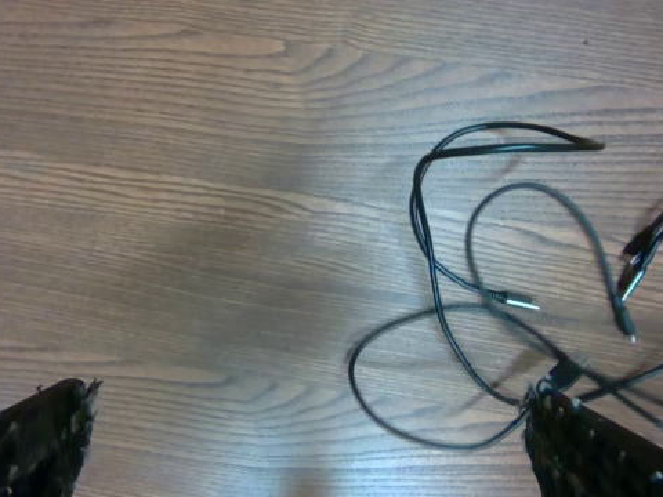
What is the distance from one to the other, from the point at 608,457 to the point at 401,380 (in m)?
0.324

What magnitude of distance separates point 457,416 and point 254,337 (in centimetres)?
18.7

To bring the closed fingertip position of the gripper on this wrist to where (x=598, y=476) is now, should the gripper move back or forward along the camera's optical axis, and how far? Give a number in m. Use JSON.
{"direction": "back", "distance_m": 0.020}

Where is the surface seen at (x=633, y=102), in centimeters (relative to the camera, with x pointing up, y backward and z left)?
(11.8, -37.0, -24.5)

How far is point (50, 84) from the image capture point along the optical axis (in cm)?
37.1

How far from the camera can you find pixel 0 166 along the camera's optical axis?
37.6 cm

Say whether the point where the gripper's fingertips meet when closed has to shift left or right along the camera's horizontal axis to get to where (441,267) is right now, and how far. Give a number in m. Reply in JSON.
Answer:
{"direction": "right", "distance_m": 0.095}

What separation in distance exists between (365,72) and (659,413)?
0.379m

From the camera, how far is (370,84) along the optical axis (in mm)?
370

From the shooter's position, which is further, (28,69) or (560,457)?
(28,69)

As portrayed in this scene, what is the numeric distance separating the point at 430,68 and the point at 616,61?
0.150 m

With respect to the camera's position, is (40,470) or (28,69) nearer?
(40,470)

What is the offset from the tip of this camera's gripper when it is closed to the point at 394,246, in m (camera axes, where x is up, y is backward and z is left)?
(0.036, -0.283, -0.057)

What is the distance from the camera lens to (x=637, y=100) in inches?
14.56

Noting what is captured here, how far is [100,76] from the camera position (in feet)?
1.216

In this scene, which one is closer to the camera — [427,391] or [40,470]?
[40,470]

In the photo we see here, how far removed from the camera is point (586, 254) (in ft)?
1.240

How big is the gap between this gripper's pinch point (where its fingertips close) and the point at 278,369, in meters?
0.302

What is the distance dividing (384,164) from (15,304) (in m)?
0.344

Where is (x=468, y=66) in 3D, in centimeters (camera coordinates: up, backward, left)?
(14.8, -36.9, -11.2)

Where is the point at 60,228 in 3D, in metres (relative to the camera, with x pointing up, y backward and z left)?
(0.017, -0.379, 0.236)

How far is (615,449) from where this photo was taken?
0.071 metres

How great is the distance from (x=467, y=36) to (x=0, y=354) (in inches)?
19.16

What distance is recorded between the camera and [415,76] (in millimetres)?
369

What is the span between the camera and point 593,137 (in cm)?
37.2
